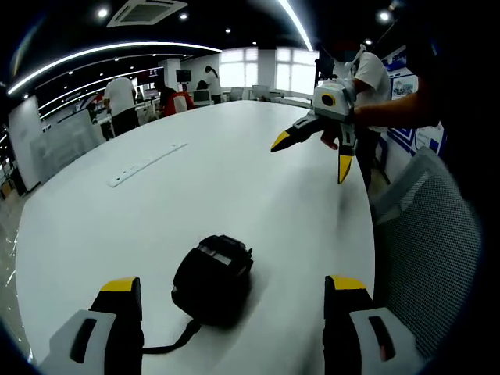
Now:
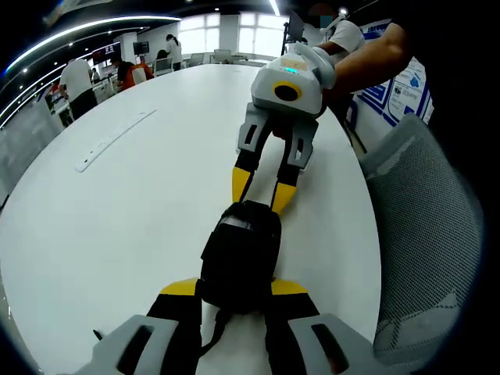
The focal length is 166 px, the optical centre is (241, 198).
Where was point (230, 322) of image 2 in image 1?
[199, 331]
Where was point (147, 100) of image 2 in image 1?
[182, 131]
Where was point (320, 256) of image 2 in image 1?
[302, 295]
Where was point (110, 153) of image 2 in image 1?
[141, 175]
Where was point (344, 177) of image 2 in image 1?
[350, 221]
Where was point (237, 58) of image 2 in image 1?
[274, 94]
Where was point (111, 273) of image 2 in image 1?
[118, 269]
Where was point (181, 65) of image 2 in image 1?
[221, 98]
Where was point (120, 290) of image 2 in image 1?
hidden
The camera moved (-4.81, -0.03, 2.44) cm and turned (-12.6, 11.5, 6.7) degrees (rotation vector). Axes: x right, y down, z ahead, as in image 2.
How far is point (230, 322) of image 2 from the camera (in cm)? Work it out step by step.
Same point in image 1: (199, 331)
Lens distortion: too large to triangulate
Depth ≈ 12.8 cm
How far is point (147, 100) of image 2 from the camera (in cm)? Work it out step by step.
Same point in image 1: (182, 131)
Lens distortion: too large to triangulate
Depth ≈ 48.4 cm
